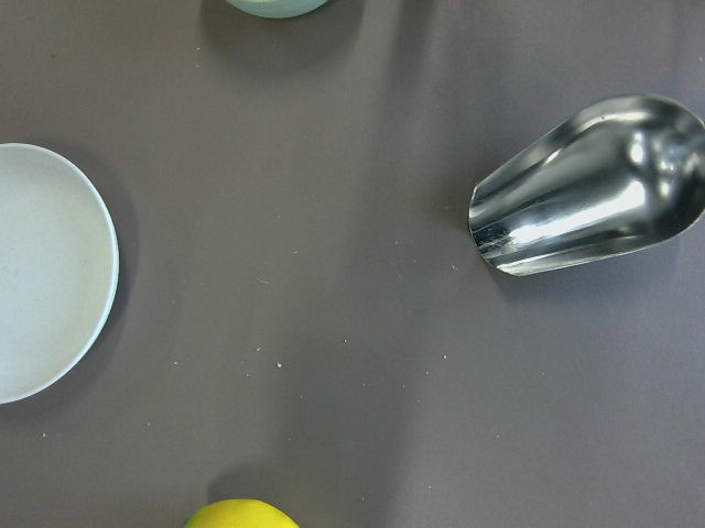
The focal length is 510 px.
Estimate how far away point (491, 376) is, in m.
0.342
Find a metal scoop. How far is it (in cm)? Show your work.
Location: (589, 187)
Endpoints: (572, 117), (605, 257)
Apparent size = sqrt((605 - 572)^2 + (257 - 117)^2) = 144 px
Physical size ≈ 9.1 cm
Depth = focal length * physical size / apparent size = 510 * 9.1 / 144 = 32.2 cm
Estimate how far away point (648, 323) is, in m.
0.332
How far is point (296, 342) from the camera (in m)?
0.366
